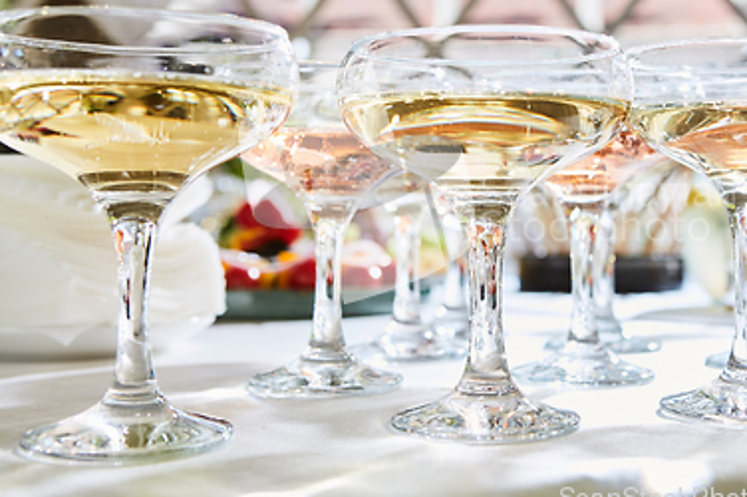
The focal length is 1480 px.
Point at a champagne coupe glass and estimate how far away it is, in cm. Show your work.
Location: (483, 169)
Endpoints: (483, 26), (487, 440)
Apparent span = sqrt((487 - 483)^2 + (440 - 26)^2) = 414 px
Actual span: about 13.5 cm
Depth = focal length * actual span / apparent span = 1480 * 13.5 / 414 = 48.3 cm
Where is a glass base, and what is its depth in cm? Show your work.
Location: (126, 436)
Endpoints: (18, 442), (231, 428)
Apparent span = sqrt((231 - 18)^2 + (442 - 428)^2) = 213 px
Actual span: about 6.5 cm
Depth = focal length * actual span / apparent span = 1480 * 6.5 / 213 = 45.2 cm
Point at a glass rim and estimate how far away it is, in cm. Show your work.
Location: (483, 28)
Endpoints: (350, 46), (618, 44)
Apparent span = sqrt((618 - 350)^2 + (46 - 44)^2) = 268 px
Actual span: about 8.9 cm
Depth = focal length * actual span / apparent span = 1480 * 8.9 / 268 = 49.1 cm
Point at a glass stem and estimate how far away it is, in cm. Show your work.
Location: (134, 311)
Endpoints: (134, 404), (146, 205)
Apparent span = sqrt((146 - 134)^2 + (404 - 205)^2) = 199 px
Actual span: about 6.4 cm
Depth = focal length * actual span / apparent span = 1480 * 6.4 / 199 = 47.6 cm
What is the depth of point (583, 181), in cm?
64.4
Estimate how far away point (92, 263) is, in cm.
60.3
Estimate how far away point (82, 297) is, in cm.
60.1
